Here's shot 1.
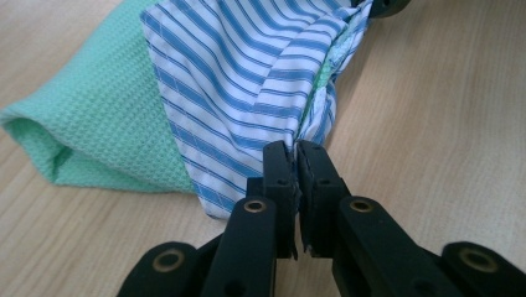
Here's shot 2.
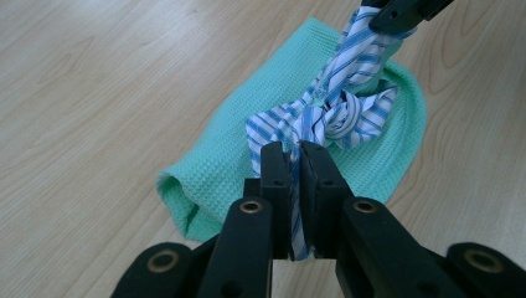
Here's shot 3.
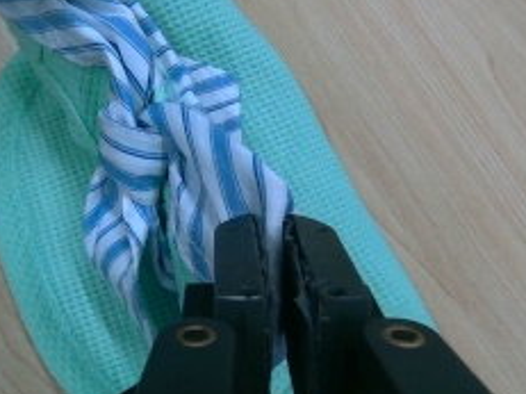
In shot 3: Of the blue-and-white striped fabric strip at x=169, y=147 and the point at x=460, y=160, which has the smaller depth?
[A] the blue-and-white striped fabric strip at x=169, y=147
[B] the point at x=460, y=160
[A]
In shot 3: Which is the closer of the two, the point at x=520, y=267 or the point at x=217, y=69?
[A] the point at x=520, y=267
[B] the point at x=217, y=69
[B]
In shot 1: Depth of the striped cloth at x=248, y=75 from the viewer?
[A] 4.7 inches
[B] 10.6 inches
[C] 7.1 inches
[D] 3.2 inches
[A]
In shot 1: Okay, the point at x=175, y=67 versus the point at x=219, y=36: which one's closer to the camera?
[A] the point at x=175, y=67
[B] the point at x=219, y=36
[A]
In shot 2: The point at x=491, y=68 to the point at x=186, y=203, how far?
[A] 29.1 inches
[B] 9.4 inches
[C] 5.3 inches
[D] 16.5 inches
[B]
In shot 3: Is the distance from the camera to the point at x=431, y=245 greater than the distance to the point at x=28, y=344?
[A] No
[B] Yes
[B]
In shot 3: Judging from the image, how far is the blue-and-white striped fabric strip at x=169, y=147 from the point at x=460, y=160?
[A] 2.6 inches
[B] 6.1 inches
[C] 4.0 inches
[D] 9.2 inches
[B]
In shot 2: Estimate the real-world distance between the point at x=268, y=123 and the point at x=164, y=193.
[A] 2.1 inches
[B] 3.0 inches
[B]
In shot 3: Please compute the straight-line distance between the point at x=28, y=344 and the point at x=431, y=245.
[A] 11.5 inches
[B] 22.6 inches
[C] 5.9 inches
[C]
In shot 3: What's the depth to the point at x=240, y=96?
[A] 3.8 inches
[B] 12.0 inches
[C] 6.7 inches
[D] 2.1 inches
[C]
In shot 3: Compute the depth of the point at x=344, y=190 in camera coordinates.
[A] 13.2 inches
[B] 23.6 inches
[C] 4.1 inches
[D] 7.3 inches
[D]
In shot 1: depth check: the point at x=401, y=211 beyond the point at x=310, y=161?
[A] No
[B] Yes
[B]
